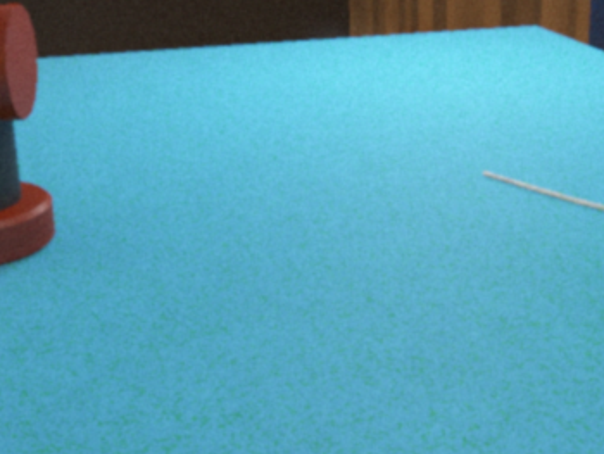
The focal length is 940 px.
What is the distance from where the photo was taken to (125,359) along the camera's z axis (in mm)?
557

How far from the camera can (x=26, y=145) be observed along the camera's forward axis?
98.3cm

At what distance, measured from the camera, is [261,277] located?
66.3 cm

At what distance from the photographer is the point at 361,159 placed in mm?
910

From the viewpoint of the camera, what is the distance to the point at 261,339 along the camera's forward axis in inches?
22.81

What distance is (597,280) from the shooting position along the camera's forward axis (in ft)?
2.136
